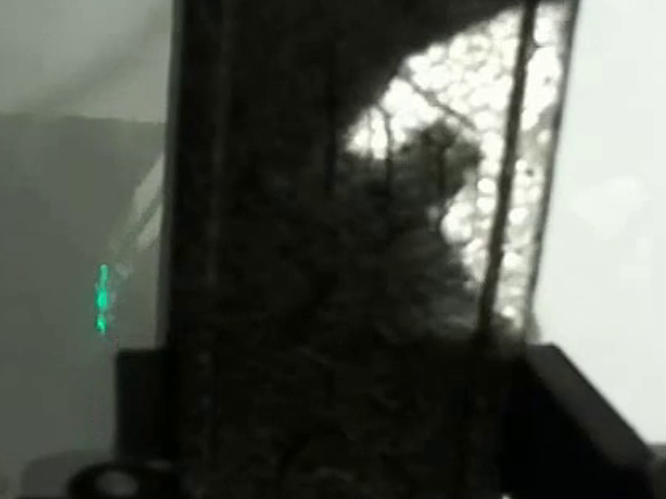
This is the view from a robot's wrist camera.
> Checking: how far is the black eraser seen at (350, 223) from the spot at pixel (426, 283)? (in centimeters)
1.3 cm.
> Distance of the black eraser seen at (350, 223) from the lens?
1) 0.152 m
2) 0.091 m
1
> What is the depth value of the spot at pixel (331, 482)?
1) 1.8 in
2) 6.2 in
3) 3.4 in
2
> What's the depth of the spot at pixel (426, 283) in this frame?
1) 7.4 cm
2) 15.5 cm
2
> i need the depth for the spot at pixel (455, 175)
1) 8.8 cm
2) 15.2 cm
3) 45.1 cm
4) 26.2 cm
2
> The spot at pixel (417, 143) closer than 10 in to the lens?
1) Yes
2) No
1
